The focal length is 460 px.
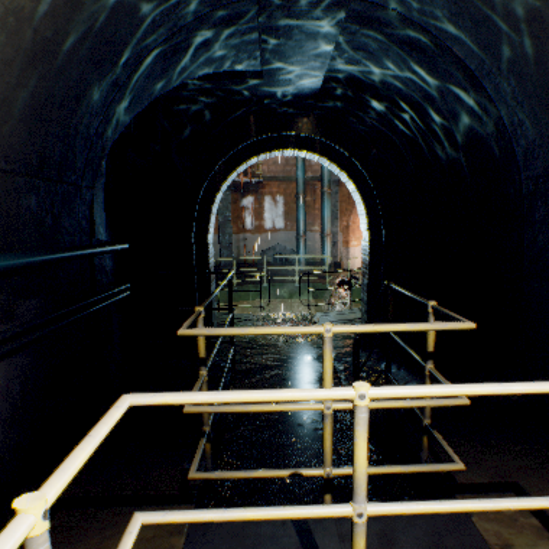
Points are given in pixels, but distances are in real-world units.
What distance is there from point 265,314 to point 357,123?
546 inches

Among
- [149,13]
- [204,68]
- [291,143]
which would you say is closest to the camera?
[149,13]

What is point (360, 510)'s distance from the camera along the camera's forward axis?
1.73 m

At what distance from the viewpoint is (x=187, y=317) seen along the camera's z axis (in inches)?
368

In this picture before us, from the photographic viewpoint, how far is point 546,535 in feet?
8.39

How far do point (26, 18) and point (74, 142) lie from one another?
1.38 m

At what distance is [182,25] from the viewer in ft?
14.8

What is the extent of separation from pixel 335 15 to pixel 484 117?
5.88ft

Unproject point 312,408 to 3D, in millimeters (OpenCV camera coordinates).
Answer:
(249, 857, 2839)

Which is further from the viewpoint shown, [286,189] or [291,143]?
[286,189]

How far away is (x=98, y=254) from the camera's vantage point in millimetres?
4873

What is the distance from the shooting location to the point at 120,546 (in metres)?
1.57

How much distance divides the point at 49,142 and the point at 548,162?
4.22 m

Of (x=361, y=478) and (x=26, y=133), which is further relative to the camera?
(x=26, y=133)

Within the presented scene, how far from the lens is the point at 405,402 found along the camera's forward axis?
9.33ft

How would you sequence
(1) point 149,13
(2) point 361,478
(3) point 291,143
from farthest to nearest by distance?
(3) point 291,143 > (1) point 149,13 > (2) point 361,478

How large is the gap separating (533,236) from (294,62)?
3.44m

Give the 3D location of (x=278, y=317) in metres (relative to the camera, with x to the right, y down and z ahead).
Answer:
(0.23, 2.10, 21.50)

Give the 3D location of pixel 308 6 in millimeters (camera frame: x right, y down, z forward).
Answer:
(321, -2358, 4436)

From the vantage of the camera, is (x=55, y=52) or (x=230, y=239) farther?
(x=230, y=239)

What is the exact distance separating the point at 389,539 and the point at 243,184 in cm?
2212

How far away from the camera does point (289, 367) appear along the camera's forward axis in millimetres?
9183

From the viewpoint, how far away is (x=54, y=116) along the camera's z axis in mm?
3808
